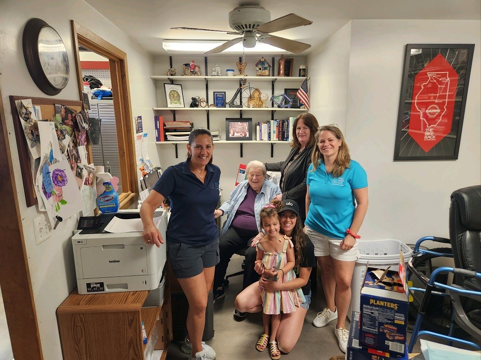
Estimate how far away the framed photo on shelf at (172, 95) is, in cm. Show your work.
Endpoints: (174, 83), (174, 107)
True size ≈ 30.4 cm
Size in the image = 107 - 83 = 24 px
Focal length ≈ 300 px
Depth = focal length * true size / size in the image = 300 * 30.4 / 24 = 380.0 cm
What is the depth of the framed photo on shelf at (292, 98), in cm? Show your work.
Endpoints: (291, 88), (291, 108)
True size ≈ 26.2 cm
Size in the image = 108 - 88 = 20 px
Depth = focal length * true size / size in the image = 300 * 26.2 / 20 = 393.0 cm
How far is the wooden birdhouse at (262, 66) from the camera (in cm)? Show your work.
Endpoints: (262, 57), (262, 76)
True size ≈ 24.4 cm
Size in the image = 76 - 57 = 19 px
Depth = focal length * true size / size in the image = 300 * 24.4 / 19 = 385.3 cm
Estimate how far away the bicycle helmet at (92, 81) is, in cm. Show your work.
Endpoints: (85, 75), (98, 88)
True size ≈ 18.9 cm
Size in the image = sqrt((98 - 85)^2 + (88 - 75)^2) = 18 px
Depth = focal length * true size / size in the image = 300 * 18.9 / 18 = 315.0 cm
